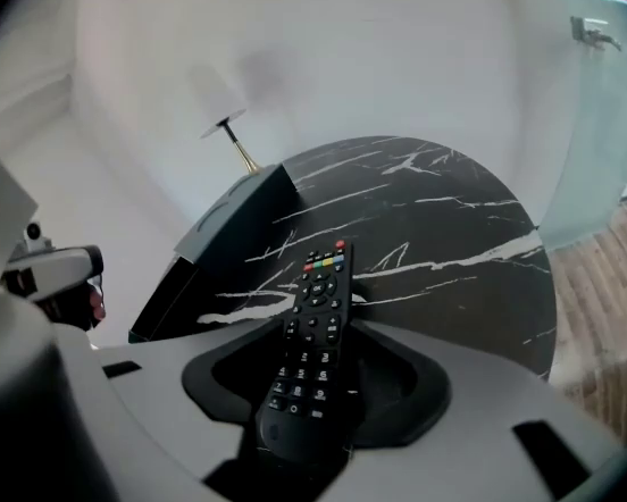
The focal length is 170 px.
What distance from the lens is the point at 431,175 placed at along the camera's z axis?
0.208 meters

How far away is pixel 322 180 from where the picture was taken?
1.110 ft

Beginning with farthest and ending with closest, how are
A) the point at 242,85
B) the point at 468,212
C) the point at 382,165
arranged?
the point at 242,85, the point at 382,165, the point at 468,212

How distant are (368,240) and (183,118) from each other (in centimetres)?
83.5

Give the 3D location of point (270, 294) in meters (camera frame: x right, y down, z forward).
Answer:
(-0.052, 0.054, 0.206)

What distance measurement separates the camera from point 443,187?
183mm

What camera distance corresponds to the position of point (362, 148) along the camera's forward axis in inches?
14.21

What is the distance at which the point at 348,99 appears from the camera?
374 millimetres

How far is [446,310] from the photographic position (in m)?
0.112

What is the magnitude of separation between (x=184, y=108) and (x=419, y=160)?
32.18 inches

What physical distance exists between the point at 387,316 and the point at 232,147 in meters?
0.730

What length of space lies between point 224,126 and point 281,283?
0.471 m

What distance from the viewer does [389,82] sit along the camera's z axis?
0.310 metres

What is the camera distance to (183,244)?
10.91 inches

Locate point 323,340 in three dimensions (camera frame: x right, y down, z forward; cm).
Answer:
(0.5, 5.3, 9.7)

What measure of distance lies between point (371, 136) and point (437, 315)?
458 mm

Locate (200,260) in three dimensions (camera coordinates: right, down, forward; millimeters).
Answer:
(-156, 15, 214)

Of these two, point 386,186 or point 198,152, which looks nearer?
point 386,186

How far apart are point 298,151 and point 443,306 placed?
594 millimetres

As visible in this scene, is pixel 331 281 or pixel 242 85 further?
pixel 242 85

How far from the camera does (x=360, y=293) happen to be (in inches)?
6.19

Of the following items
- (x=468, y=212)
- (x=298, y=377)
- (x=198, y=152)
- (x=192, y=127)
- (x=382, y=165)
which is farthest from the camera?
(x=198, y=152)

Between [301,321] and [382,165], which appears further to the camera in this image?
[382,165]
